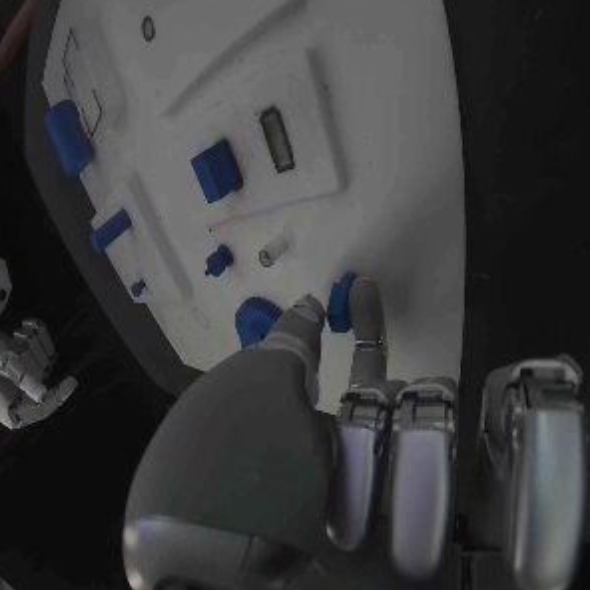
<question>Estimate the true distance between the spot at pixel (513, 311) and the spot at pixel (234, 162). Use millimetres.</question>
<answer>155</answer>
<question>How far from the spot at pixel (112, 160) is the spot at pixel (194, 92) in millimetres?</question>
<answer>149</answer>
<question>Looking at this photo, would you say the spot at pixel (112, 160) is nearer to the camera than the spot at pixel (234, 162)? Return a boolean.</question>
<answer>false</answer>
